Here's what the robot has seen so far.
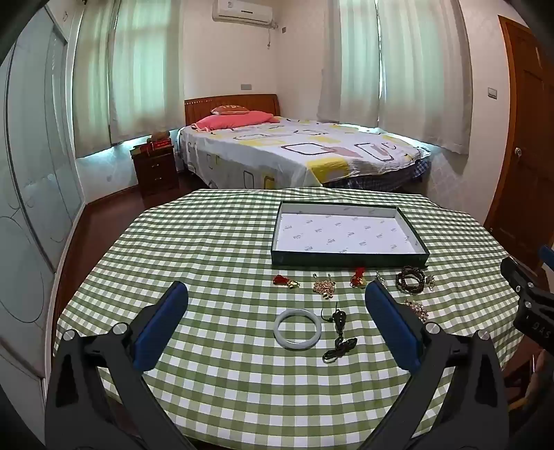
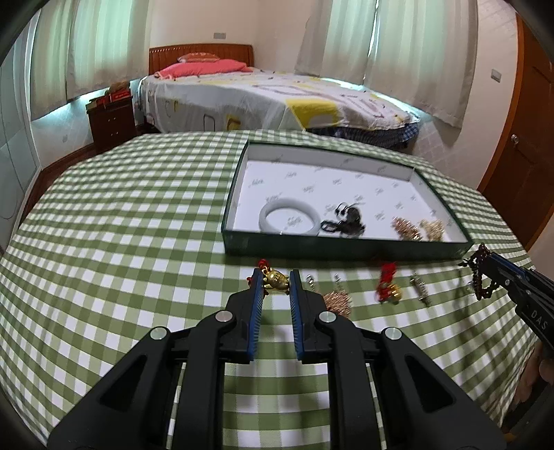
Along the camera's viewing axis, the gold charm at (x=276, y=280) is 12 cm out.
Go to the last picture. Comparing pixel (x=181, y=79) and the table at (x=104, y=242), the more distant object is pixel (x=181, y=79).
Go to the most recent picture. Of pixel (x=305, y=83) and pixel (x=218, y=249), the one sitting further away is pixel (x=305, y=83).
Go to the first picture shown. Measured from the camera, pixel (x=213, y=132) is 175 cm away.
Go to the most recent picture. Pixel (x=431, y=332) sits 15 cm from the camera.
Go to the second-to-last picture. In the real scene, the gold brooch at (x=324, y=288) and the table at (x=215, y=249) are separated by 24 cm, point to point.
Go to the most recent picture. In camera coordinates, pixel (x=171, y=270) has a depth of 18 cm.
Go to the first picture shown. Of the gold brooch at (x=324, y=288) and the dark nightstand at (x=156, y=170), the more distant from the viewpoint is the dark nightstand.
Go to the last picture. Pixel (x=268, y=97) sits 52 cm from the camera.
